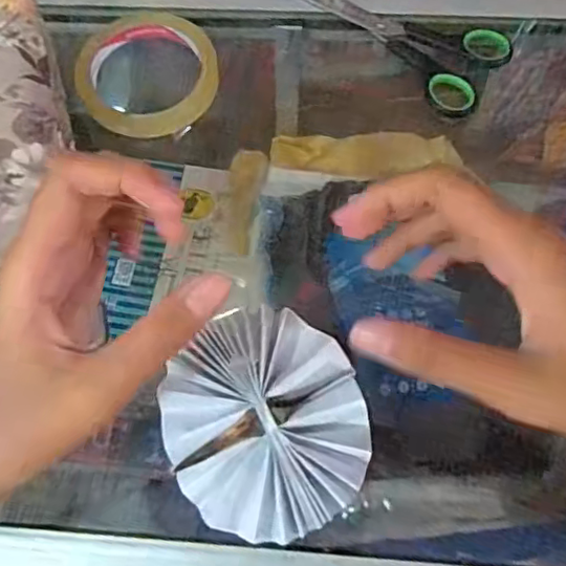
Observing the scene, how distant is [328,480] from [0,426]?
0.154 m

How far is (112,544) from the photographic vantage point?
1.233 ft

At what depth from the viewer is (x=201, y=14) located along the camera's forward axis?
430 mm

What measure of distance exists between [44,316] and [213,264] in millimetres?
376

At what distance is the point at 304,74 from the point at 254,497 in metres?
0.457

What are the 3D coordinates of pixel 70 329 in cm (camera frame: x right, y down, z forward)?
(-8.3, 1.7, 24.2)

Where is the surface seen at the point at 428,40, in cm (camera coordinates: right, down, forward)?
(10.0, -16.8, 40.6)

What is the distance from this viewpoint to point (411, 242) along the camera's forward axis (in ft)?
0.879

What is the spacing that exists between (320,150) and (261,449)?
12.73 inches

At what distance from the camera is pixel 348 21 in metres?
0.419

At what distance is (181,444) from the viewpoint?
0.324 metres

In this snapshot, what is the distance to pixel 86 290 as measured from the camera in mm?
245

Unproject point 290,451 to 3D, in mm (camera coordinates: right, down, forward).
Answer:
(3, 77, 310)

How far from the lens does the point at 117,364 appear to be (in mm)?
205

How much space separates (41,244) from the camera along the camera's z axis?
0.199 m

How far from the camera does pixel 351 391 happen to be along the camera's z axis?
1.046 feet

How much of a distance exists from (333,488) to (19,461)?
0.483ft
